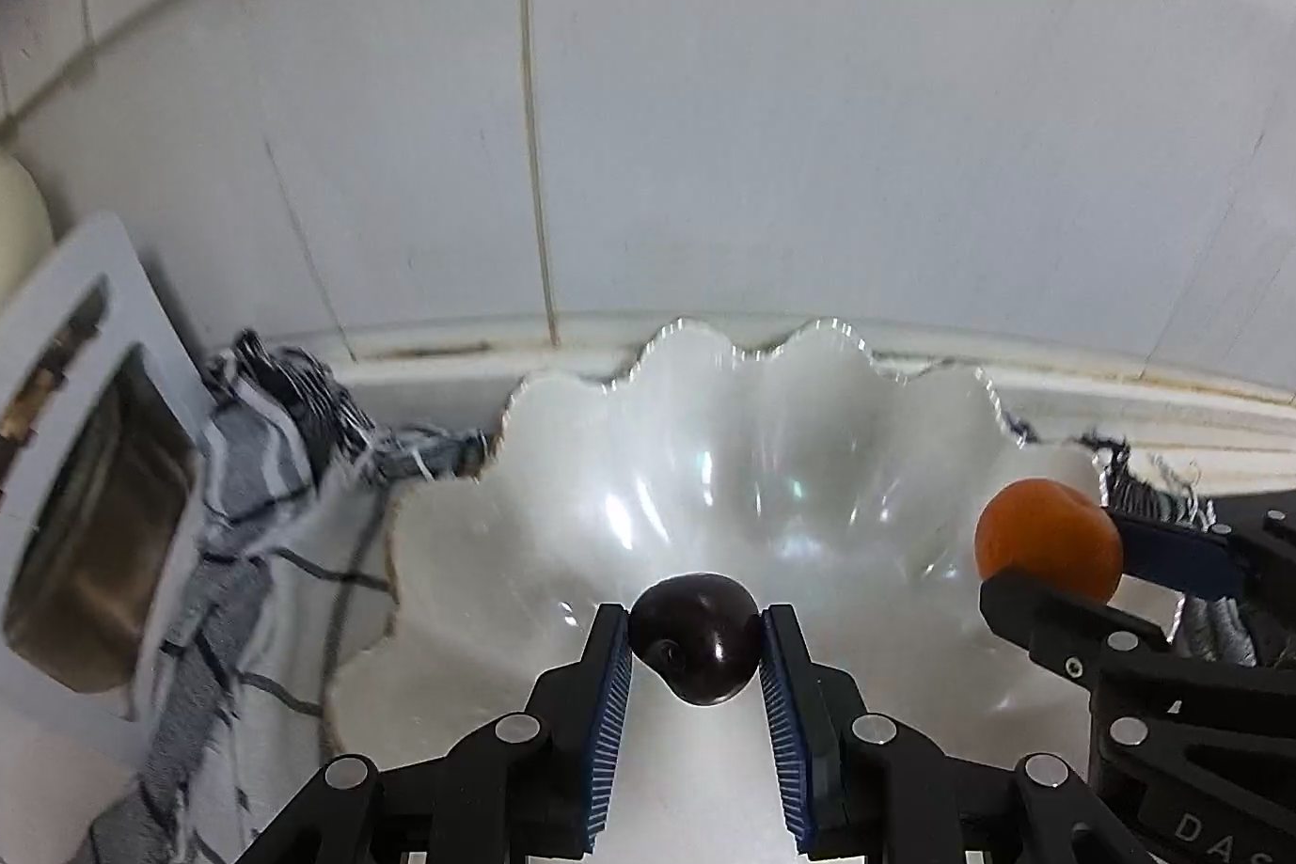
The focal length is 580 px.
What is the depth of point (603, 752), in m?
0.078
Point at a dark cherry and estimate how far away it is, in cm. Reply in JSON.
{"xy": [698, 625], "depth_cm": 11.3}
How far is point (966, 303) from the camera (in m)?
0.243
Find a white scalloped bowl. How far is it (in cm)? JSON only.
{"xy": [807, 473], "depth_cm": 24.2}
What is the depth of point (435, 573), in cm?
16.4
